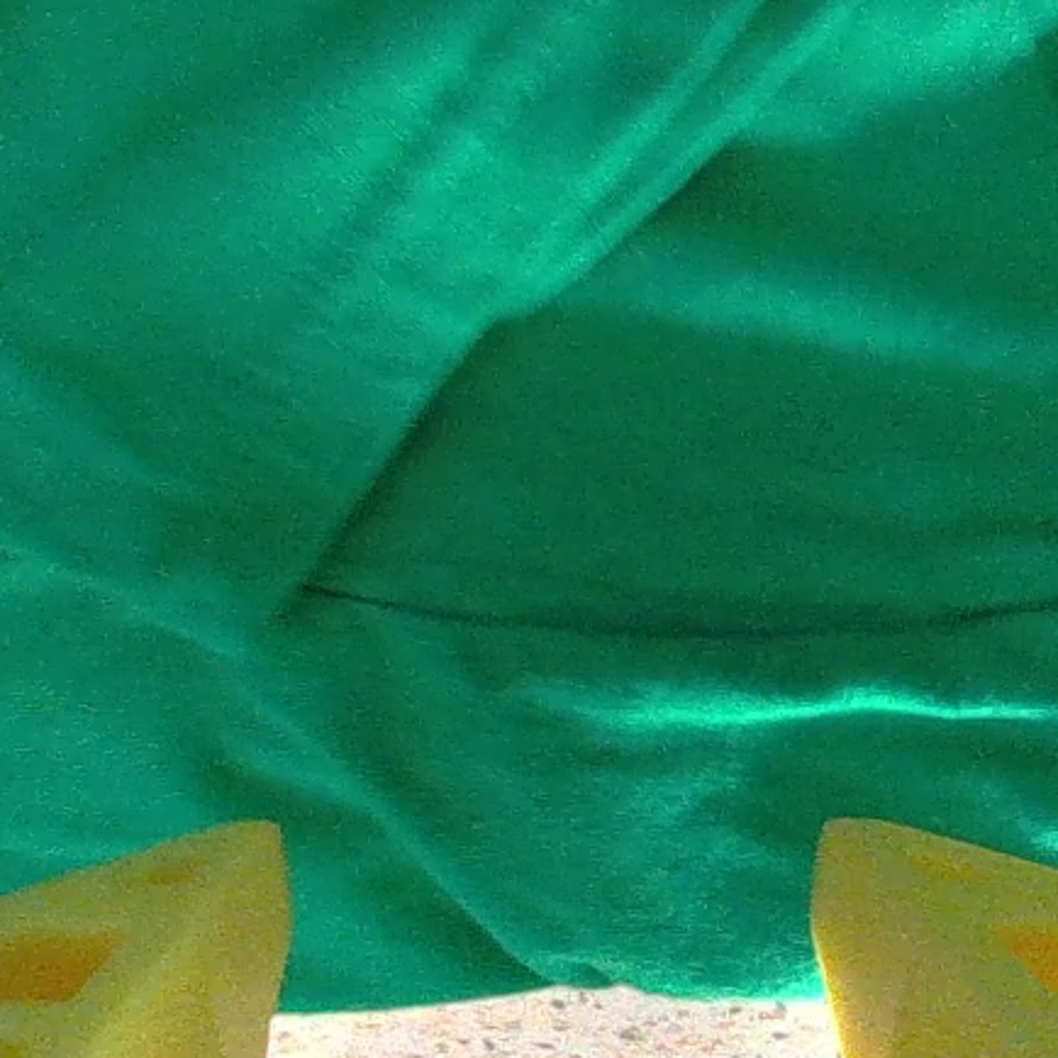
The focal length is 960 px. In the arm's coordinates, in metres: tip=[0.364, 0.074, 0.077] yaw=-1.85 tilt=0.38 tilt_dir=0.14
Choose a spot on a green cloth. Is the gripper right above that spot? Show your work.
Green cloth: at (557, 413)
Spot straight below the gripper: (604, 699)
Error right in the picture ≈ -0.007 m
Error up in the picture ≈ 0.044 m
Picture right, in the arm's axes = (cos(yaw), sin(yaw)) = (cos(-1.85), sin(-1.85)) = (-0.276, -0.961)
Picture up, in the arm's axes = (-sin(yaw), cos(yaw)) = (0.961, -0.276)
Move = error right × picture right + error up × picture up = -0.007 × (-0.276, -0.961) + 0.044 × (0.961, -0.276) = (0.044, -0.005) m
New position = tip + move = (0.364, 0.074) + (0.044, -0.005) = (0.408, 0.069) m
Length of the move = √(0.044² + (-0.005)²) = 0.044 m
Lined up (within 0.02 m)? 0.044 ≥ 0.02, so no
